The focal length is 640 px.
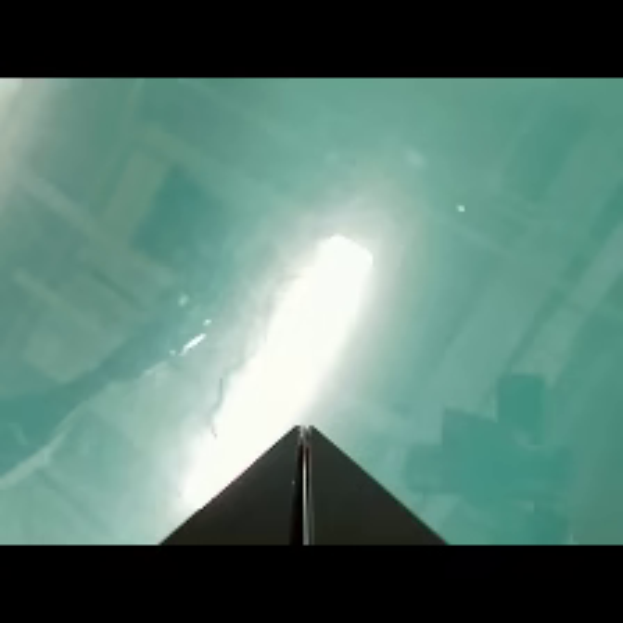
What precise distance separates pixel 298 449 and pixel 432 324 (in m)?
0.182

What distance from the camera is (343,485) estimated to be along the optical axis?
0.127m

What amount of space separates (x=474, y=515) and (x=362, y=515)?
0.692 ft

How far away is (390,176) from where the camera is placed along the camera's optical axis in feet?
1.060

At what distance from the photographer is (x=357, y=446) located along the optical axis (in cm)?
32.2

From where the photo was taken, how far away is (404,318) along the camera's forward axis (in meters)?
0.317

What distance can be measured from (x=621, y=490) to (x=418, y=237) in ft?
0.483

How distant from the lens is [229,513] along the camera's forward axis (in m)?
0.116

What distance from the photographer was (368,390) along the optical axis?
32.0 cm

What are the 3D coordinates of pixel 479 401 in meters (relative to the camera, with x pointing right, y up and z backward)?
(0.100, -0.027, -0.304)

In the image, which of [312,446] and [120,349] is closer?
[312,446]

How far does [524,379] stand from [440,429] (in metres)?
0.045

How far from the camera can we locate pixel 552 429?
0.293 metres

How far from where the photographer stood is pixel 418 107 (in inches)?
12.59

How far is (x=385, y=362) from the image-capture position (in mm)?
319

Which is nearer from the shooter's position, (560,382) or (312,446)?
(312,446)

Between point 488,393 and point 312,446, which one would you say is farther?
point 488,393

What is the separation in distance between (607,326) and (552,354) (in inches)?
1.03

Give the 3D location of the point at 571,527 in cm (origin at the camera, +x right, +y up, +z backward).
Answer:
(13.6, -8.2, -28.8)

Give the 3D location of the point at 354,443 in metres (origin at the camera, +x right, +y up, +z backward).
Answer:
(0.043, -0.049, -0.322)

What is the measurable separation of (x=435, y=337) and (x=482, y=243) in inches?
2.00
